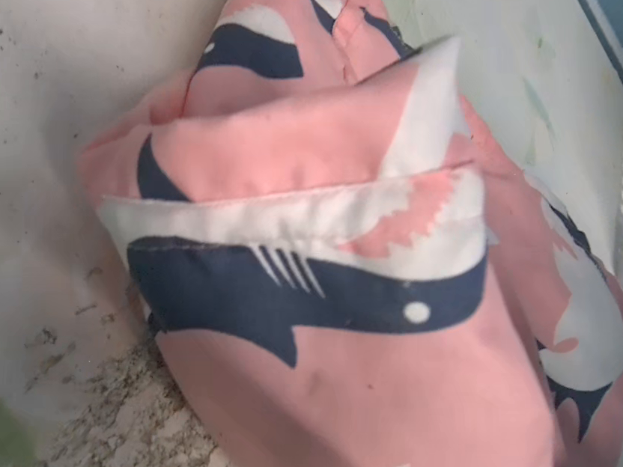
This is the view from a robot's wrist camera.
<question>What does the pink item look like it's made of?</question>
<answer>It looks like thin woven fabric.</answer>
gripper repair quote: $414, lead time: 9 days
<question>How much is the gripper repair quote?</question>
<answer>The gripper repair quote is $414.</answer>
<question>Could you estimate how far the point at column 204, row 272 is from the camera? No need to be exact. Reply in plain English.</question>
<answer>The distance from the camera to the point at column 204, row 272 is 10 centimeters.</answer>
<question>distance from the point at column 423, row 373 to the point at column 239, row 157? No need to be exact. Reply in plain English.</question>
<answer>The point at column 423, row 373 and the point at column 239, row 157 sit about 6 centimeters from each other.</answer>
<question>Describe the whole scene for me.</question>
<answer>A crumpled pink fabric item printed with navy and white sharks fills most of the frame. It has a stitched seam running across it and rests on a pale, worn-looking surface. There's a rough, speckled brown and grey patch at the lower left.</answer>
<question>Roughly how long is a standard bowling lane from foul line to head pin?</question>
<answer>About 60 feet (18.3 m)</answer>
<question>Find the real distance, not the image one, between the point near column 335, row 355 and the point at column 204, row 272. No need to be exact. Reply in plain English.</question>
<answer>In the real scene, the point near column 335, row 355 and the point at column 204, row 272 are separated by 3 centimeters, point to point.</answer>
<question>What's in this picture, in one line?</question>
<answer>A bunched-up pink cloth item with a navy and white shark print, lying on a pale, dirty surface.</answer>
